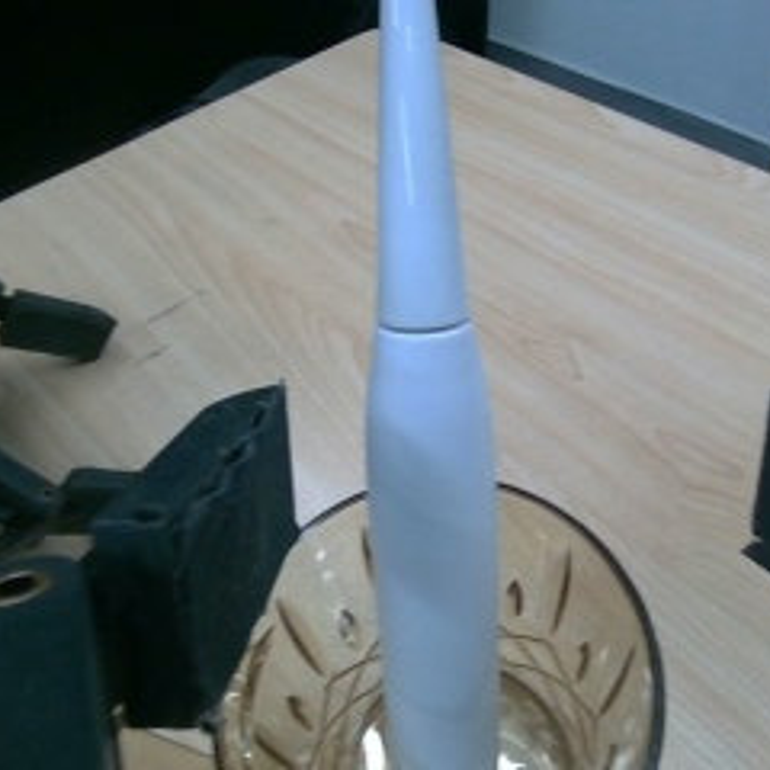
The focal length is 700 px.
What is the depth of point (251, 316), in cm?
31.6
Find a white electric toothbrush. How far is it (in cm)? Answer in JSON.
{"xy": [428, 418], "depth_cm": 11.3}
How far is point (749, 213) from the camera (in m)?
0.354
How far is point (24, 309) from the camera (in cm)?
27.1
